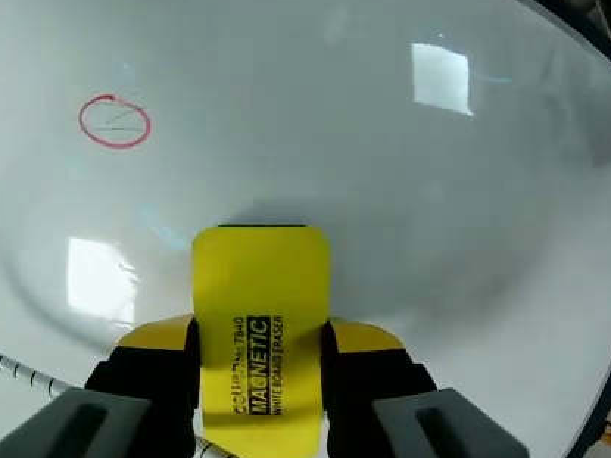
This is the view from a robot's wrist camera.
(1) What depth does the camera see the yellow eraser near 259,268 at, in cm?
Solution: ~9.8 centimeters
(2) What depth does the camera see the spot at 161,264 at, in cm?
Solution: ~12.6 centimeters
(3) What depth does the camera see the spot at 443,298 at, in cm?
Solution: ~14.7 centimeters
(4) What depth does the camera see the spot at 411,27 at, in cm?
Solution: ~13.6 centimeters
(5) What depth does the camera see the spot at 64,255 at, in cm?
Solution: ~11.8 centimeters
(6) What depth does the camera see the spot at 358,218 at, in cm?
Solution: ~13.7 centimeters
